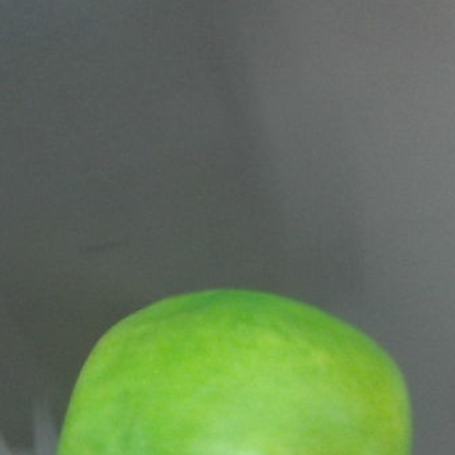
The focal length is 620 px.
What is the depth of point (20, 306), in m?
0.170
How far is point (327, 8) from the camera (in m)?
0.172
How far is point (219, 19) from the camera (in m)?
0.169
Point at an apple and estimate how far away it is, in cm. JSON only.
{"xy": [235, 443], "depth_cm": 13.1}
